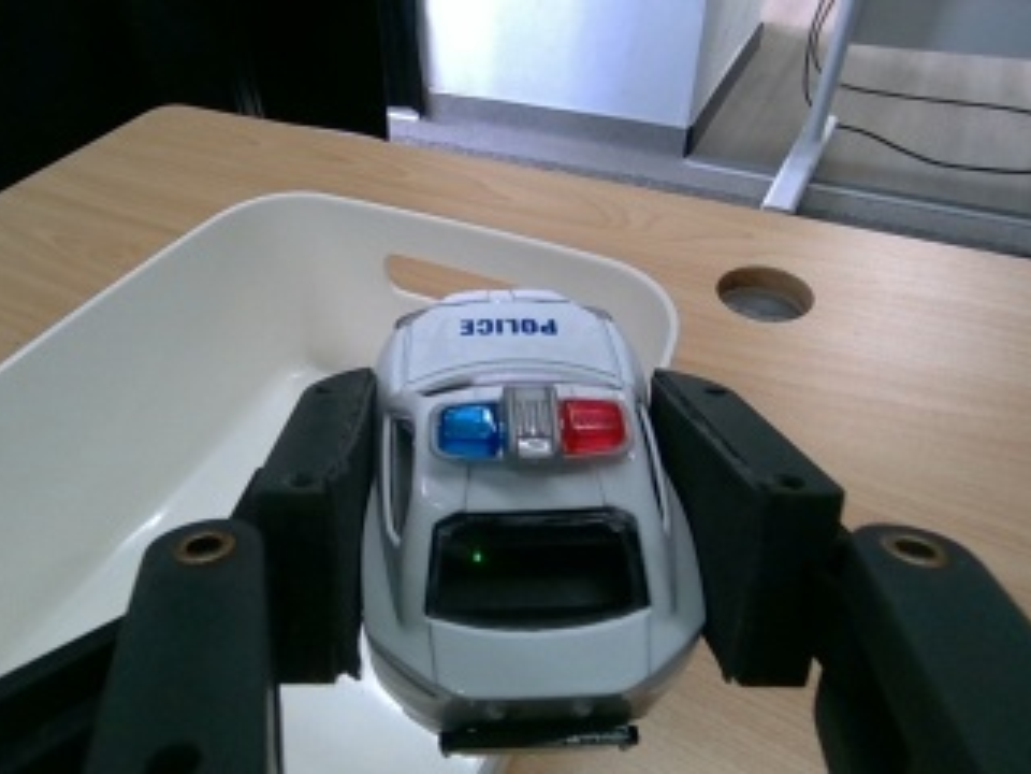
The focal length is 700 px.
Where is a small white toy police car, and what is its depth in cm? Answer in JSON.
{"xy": [536, 611], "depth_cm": 7.9}
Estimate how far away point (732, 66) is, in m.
1.88
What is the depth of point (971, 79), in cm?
184.8
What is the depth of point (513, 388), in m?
0.09
